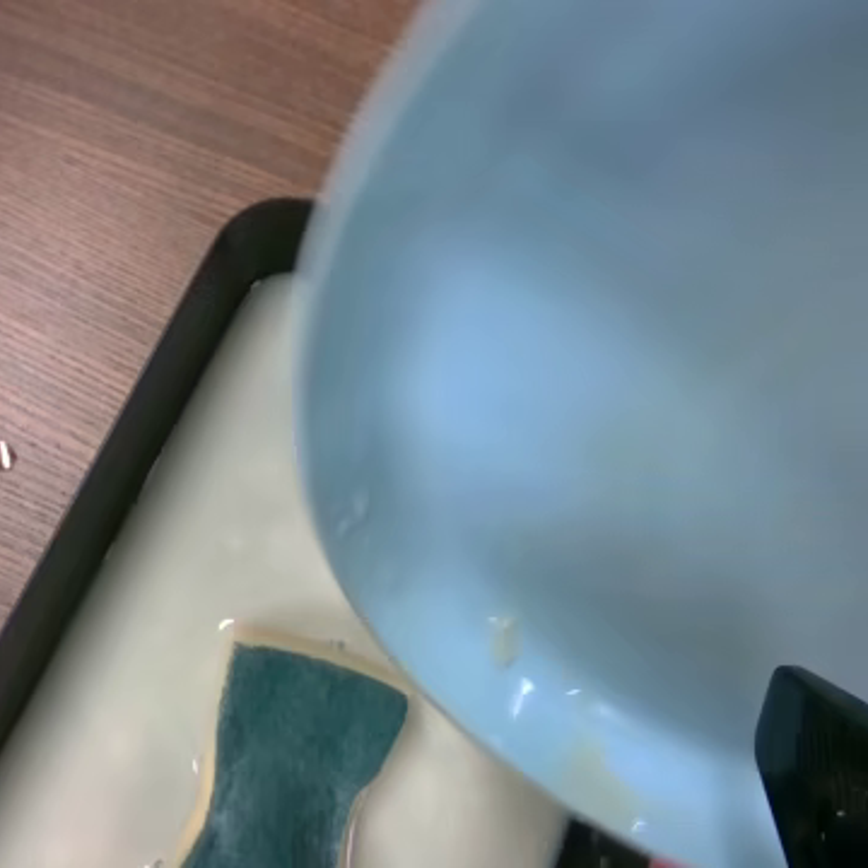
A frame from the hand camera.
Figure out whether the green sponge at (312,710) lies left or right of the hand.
Left
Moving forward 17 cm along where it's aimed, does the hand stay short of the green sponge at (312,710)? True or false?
False
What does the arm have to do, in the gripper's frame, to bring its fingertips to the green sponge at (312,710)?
1.8 cm left, 11.4 cm down and 11.3 cm forward
